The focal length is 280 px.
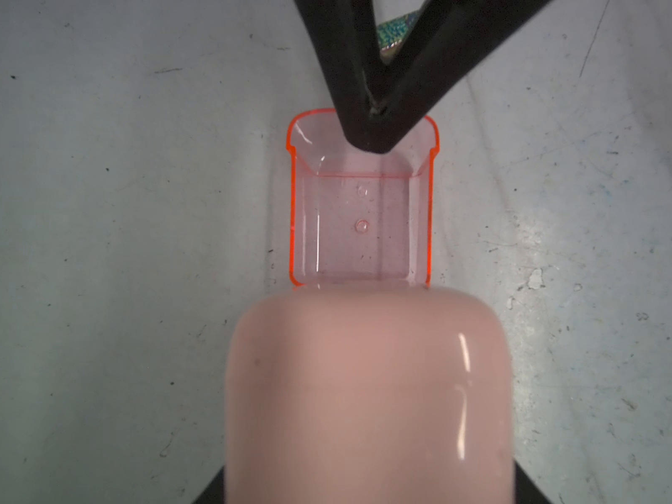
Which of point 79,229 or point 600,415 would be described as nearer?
point 600,415

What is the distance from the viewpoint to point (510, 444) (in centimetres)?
9.9

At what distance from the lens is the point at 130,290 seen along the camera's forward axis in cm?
13.3

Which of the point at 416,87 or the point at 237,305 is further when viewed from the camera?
the point at 237,305

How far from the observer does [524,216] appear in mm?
120

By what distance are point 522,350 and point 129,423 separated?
0.553 feet

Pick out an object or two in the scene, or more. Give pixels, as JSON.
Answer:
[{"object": "sharpener", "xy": [366, 392]}, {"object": "clear pink tray", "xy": [360, 227]}]

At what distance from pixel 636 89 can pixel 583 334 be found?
110mm

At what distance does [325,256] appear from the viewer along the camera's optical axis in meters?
0.13

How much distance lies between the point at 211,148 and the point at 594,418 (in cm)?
19.9

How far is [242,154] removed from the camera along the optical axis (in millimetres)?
134

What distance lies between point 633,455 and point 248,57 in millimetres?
235

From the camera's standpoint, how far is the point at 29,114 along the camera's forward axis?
5.75 inches

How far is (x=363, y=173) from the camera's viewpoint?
12.8 cm

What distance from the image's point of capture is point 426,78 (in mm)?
70

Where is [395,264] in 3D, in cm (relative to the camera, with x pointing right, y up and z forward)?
(2.7, -0.5, 12.3)

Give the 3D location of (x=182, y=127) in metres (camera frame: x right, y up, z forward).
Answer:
(-0.071, 0.054, 0.138)
